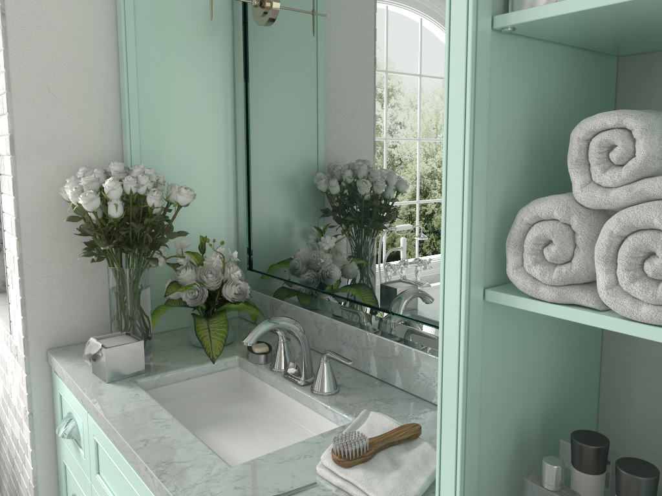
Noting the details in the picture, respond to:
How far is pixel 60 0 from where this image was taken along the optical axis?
1.89 metres

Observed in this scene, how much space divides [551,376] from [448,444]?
264 mm

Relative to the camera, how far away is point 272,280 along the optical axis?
212cm

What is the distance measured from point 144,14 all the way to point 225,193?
708 millimetres

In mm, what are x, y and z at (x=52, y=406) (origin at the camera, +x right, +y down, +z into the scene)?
(-970, 637, 1996)

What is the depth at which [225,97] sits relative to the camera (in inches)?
87.7

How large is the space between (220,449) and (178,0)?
5.05 ft

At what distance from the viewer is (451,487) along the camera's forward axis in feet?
3.05

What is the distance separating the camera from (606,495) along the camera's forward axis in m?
4.92

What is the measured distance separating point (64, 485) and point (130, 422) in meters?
0.75

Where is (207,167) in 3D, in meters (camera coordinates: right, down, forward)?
(-0.48, -0.22, 2.21)

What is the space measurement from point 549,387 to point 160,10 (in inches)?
69.6

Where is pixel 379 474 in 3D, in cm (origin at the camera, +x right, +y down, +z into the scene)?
(10, 50, 114)

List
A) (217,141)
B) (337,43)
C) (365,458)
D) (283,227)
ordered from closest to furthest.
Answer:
(365,458) → (337,43) → (283,227) → (217,141)

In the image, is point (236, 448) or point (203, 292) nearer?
point (236, 448)

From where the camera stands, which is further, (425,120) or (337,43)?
(337,43)

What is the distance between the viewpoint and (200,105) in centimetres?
217

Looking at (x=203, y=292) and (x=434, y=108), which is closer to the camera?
(x=434, y=108)

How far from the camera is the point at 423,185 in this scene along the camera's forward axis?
151 centimetres

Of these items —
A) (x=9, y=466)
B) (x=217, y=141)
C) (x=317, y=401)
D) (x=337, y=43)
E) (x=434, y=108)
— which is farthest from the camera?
(x=9, y=466)

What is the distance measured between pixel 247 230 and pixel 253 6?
2.73ft

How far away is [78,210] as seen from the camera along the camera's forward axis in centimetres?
183

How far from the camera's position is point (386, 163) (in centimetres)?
162
